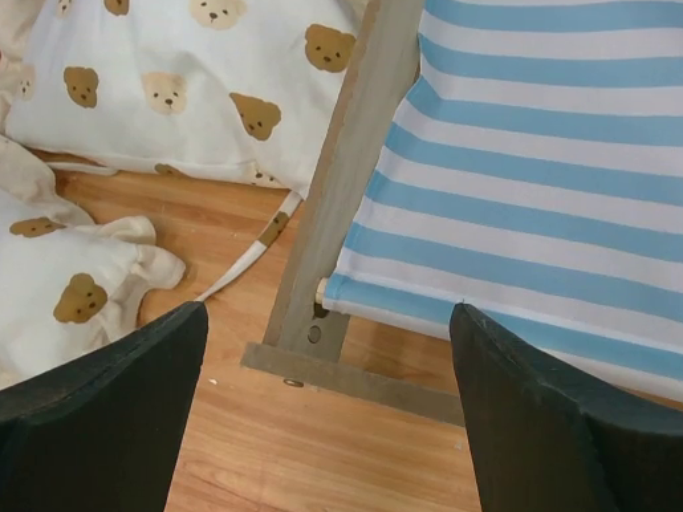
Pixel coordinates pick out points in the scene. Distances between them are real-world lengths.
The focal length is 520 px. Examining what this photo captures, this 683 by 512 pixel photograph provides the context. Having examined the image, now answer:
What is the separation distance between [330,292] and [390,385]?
0.228 feet

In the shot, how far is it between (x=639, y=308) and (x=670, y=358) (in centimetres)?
3.0

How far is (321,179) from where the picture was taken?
29.9 cm

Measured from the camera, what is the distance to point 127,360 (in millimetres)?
100

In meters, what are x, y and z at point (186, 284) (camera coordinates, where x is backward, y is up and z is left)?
(-0.429, -0.024, 0.128)

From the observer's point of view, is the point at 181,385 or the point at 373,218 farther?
the point at 373,218

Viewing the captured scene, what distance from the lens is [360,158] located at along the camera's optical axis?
319 millimetres

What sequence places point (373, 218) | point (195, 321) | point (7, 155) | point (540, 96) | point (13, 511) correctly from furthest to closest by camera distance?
point (7, 155) > point (540, 96) > point (373, 218) > point (195, 321) > point (13, 511)

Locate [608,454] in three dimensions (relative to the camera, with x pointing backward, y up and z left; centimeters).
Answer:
(-6.1, -2.4, -3.2)

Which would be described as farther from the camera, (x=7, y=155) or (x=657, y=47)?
(x=7, y=155)

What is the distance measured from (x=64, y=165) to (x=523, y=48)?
15.85 inches

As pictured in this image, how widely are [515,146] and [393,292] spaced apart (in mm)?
134

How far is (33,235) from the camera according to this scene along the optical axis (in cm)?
39.8

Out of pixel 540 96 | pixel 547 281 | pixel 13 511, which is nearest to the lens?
pixel 13 511

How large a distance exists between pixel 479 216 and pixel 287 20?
193mm

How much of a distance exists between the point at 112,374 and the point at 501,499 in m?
0.08

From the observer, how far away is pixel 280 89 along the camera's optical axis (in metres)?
0.36

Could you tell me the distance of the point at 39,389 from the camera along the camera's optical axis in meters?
0.09

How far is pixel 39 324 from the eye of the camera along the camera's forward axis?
1.240 feet

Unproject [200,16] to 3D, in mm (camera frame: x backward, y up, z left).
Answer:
(-352, 165, 97)

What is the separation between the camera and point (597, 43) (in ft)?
1.12

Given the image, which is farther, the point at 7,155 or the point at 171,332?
the point at 7,155

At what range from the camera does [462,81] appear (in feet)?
1.18
